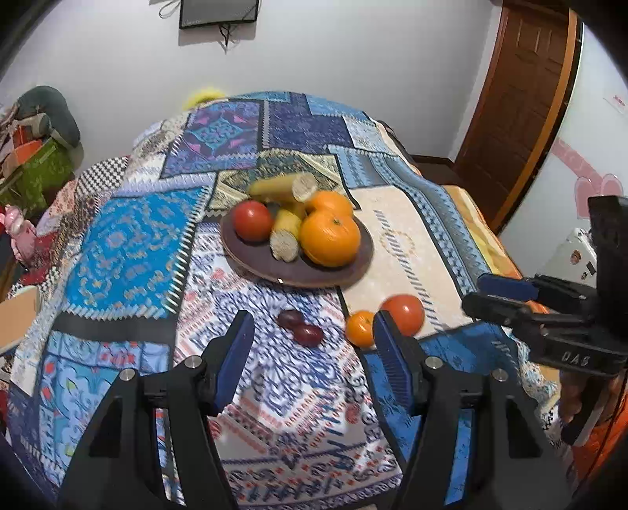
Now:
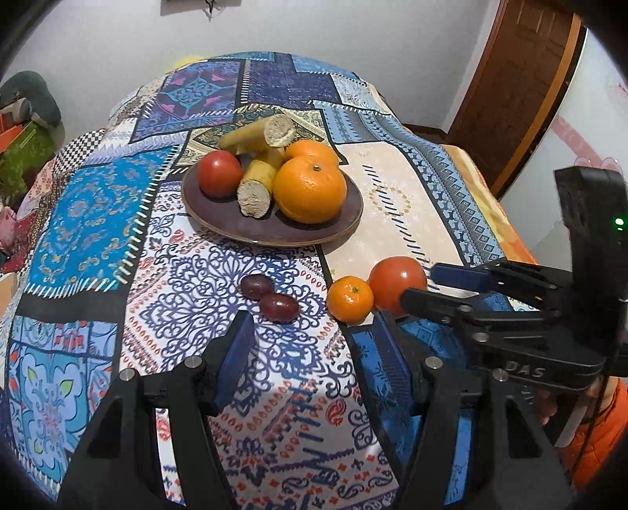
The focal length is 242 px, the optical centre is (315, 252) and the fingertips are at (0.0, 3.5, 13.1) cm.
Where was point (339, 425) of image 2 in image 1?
[355, 424]
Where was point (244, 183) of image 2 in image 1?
[275, 231]
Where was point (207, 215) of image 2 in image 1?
[244, 257]
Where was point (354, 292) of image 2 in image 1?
[367, 323]
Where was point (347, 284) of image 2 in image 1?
[361, 316]
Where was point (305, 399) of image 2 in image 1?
[329, 403]
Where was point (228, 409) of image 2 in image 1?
[268, 411]
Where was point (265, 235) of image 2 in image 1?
[295, 277]
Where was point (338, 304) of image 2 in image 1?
[353, 332]
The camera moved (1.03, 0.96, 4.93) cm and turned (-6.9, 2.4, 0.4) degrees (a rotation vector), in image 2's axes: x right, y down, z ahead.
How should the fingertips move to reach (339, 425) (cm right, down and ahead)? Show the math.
Same point in image 1: (355, 424)
Lens distortion: too large to triangulate
Estimated depth: about 11.6 cm
Right of the camera: about 1.4 cm
Down from the camera: about 10.3 cm
From the fingertips = (right, down, depth) - fingertips = (1.4, 10.3, 11.6) - (0.0, 3.5, 13.1) = (1.4, 6.8, -1.5) cm
Would the fingertips close on that exact spot? no
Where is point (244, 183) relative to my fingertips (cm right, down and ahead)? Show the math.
Same point in image 1: (275, 231)
Lens distortion: too large to triangulate
Estimated depth: about 20.4 cm
Right of the camera: about -6.3 cm
Down from the camera: about -6.3 cm
From the fingertips = (right, down, depth) - fingertips = (-6.3, -6.3, 20.4) - (0.0, 3.5, 13.1) = (-6.3, -9.8, 7.3) cm
Would the fingertips close on that exact spot? no
